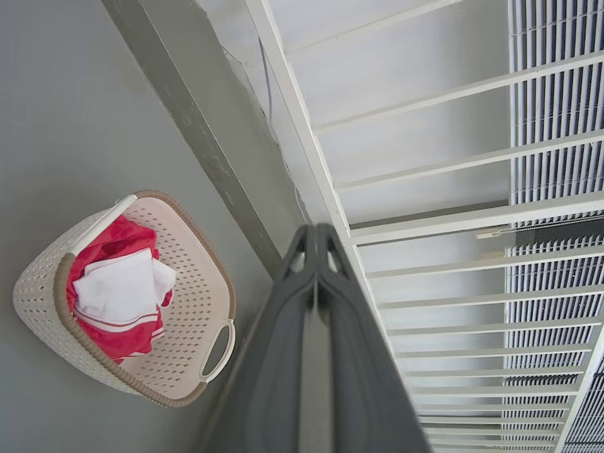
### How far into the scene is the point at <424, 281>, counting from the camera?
Its depth is about 47.9 in.

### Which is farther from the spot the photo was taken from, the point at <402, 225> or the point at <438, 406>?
The point at <438, 406> sits farther back.

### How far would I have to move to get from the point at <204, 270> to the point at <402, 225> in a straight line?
It's about 25.9 in.

